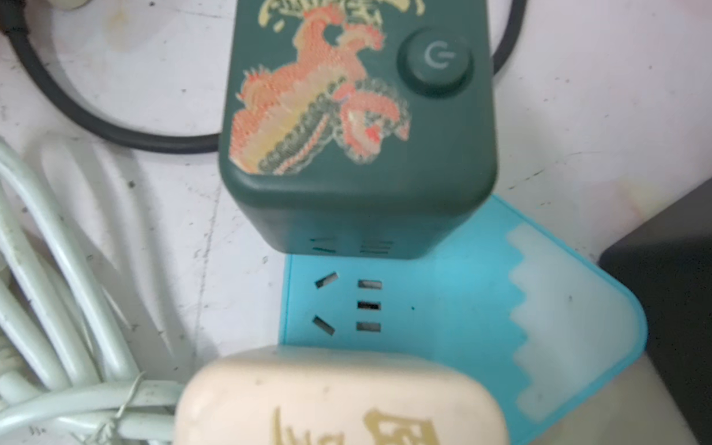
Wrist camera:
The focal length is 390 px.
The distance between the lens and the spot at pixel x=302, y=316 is 12.3 cm.
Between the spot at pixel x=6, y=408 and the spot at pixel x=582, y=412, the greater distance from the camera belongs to the spot at pixel x=582, y=412.
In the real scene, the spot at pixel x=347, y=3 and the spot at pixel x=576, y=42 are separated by 17.0 cm, point to point.
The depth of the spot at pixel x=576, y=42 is 20.5 cm.
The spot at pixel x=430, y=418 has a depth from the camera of 6.3 cm.
